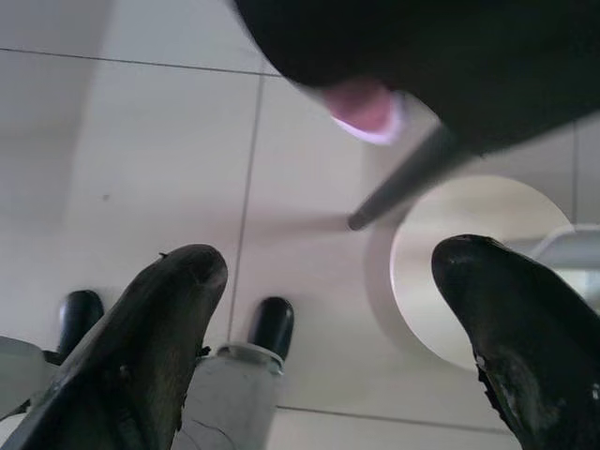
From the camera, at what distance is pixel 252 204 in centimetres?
66.4

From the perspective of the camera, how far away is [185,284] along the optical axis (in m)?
0.080

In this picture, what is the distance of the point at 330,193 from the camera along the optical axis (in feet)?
2.185

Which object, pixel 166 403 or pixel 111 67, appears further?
pixel 111 67

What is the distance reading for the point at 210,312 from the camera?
0.321ft

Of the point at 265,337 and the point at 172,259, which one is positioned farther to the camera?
the point at 265,337

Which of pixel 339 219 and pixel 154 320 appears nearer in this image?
pixel 154 320

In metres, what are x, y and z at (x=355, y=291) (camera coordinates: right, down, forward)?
(0.098, 0.125, 0.671)

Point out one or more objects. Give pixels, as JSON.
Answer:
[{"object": "black table leg", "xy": [403, 184]}]

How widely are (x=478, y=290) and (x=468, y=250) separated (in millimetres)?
11

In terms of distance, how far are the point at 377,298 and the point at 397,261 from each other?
0.287ft

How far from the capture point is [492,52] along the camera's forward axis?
6.1 cm

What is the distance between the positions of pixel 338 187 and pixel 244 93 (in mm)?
252

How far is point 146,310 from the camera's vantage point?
0.067 m

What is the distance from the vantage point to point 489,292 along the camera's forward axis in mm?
78

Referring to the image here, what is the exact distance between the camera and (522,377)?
6.8cm

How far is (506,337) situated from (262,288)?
0.619m

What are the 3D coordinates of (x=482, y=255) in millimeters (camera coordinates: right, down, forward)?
(41, 8, 85)
